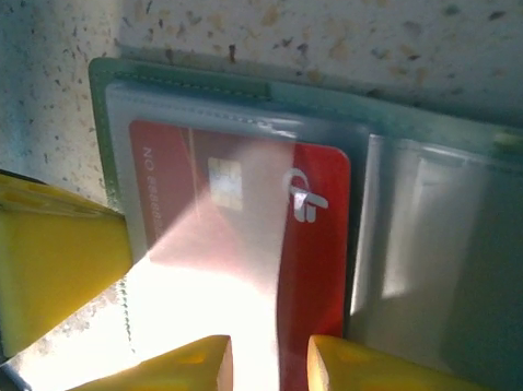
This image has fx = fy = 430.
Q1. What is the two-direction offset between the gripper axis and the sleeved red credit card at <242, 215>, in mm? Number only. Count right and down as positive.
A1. -6, -28

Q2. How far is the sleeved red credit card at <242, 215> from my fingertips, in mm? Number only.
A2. 31

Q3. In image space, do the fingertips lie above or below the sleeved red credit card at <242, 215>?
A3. below

